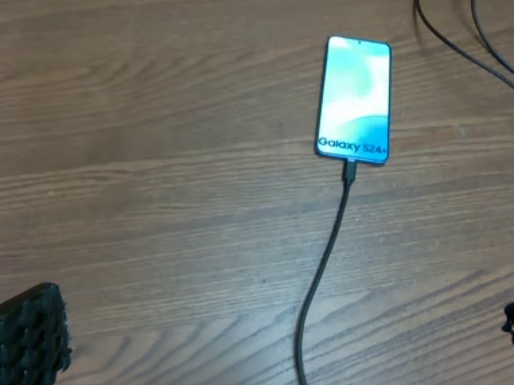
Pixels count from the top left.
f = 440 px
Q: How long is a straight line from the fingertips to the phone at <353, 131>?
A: 374 millimeters.
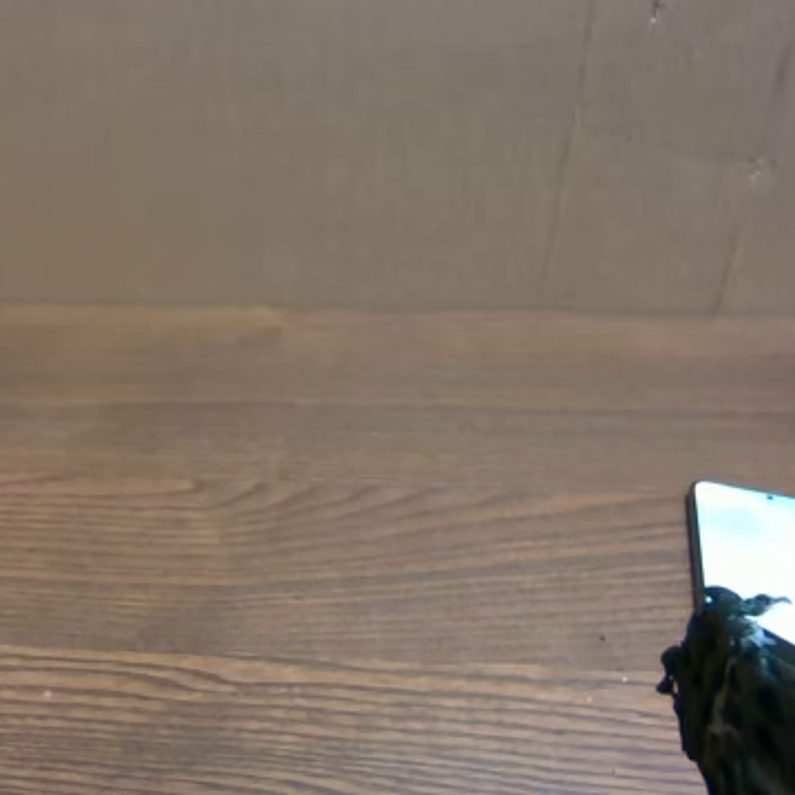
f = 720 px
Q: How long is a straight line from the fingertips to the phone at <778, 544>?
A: 342 millimeters.
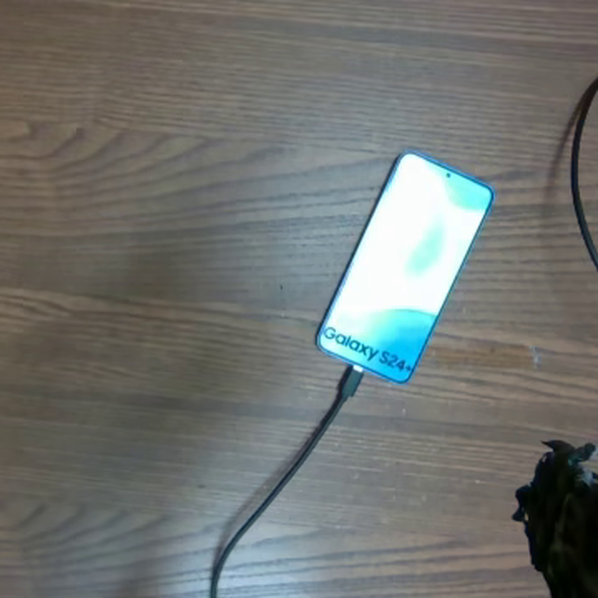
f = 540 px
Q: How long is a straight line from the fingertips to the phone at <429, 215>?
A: 339 millimeters.
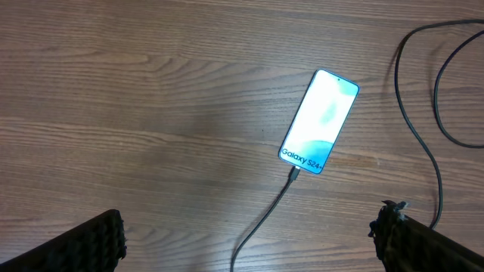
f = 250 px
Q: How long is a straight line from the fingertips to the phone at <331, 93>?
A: 342 millimeters.
